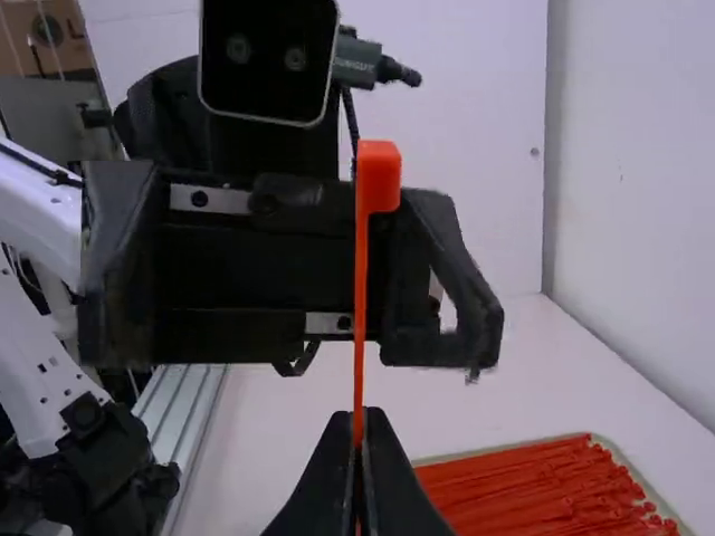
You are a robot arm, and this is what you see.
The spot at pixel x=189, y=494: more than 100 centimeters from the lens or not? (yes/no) No
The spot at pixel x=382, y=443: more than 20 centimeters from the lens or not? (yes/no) No
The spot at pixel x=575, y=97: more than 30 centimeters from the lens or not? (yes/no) Yes
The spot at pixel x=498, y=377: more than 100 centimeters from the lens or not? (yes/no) No
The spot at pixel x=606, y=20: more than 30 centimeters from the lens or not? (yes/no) Yes
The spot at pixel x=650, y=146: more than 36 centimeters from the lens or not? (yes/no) Yes
